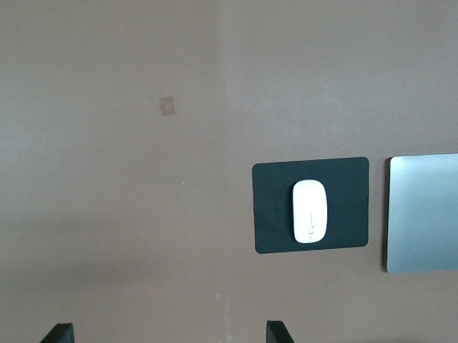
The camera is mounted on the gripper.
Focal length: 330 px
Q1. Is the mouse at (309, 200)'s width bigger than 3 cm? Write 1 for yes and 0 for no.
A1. 1

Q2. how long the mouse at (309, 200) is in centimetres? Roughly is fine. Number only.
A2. 11

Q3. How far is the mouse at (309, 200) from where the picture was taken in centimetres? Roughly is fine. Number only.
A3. 57

